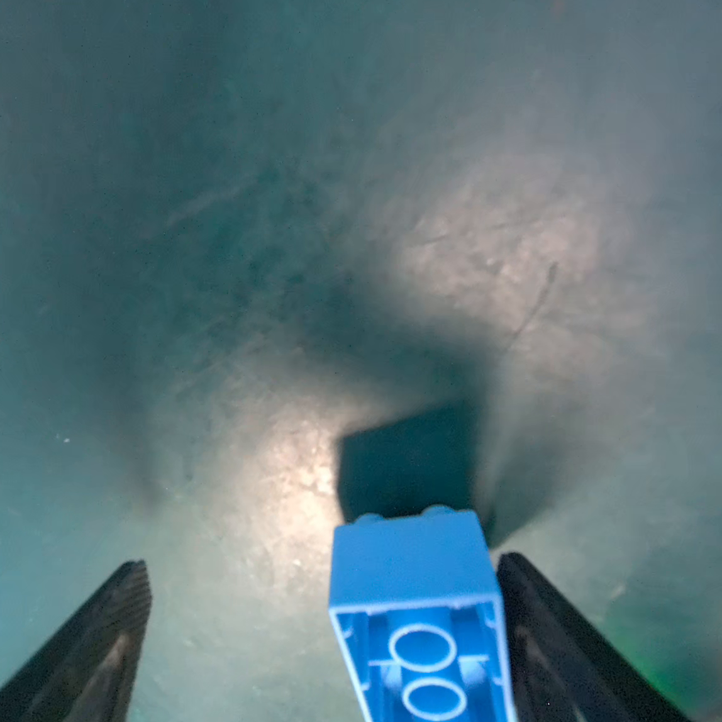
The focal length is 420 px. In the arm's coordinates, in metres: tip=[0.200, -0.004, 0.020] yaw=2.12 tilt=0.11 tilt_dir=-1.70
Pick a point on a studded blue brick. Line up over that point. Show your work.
Studded blue brick: pixel (414, 591)
Spot straight below the gripper: (304, 540)
Offset right in the image ≈ 0.022 m
Offset up in the image ≈ 0.016 m (measured in the arm's xy plane; from this camera angle, the point appears below the landing spot)
Image right, in the arm's axes = (cos(yaw), sin(yaw)) = (cos(2.12), sin(2.12)) = (-0.522, 0.853)
Image up, in the arm's axes = (-sin(yaw), cos(yaw)) = (-0.853, -0.522)
Move = offset right × image right + offset up × image up = 0.022 × (-0.522, 0.853) + 0.016 × (-0.853, -0.522) = (-0.025, 0.010) m
Target = tip + move = (0.200, -0.004) + (-0.025, 0.010) = (0.175, 0.006) m
Distance to move = √((-0.025)² + 0.010²) = 0.027 m
Lined up before the move (within 0.02 m)? 0.027 ≥ 0.02, so no
